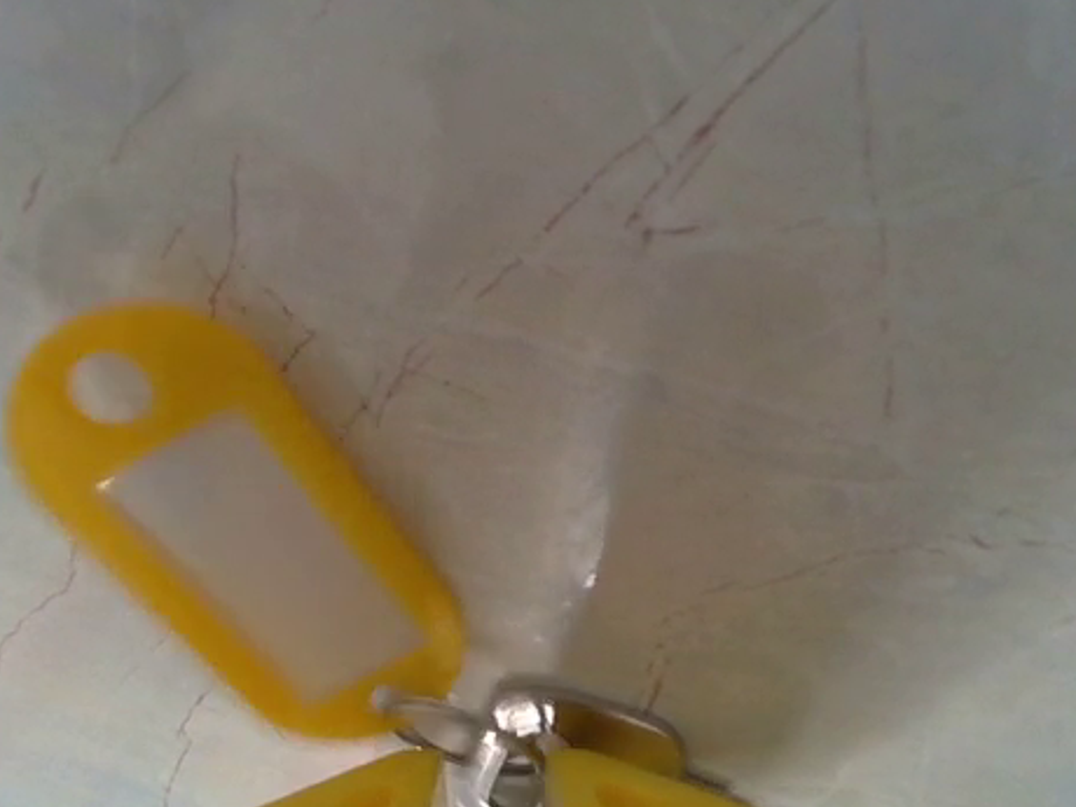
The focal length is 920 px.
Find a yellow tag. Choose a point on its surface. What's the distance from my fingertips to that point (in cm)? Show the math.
Where the fingertips would meet: pixel (492, 796), depth ≈ 9.3 cm
Yellow tag: pixel (190, 476), depth ≈ 8.0 cm
Forward = object depth − fingertip depth = 8.0 − 9.3 = -1.3 cm
Right of the fingertips ≈ -2.6 cm
Down from the fingertips ≈ -3.3 cm
Total distance = √(forward² + right² + down²) = √((-1.3)² + (-2.6)² + (-3.3)²) = 4.4 cm
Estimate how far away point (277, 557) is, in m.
0.08
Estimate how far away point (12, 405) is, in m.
0.08
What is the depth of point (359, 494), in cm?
8.0
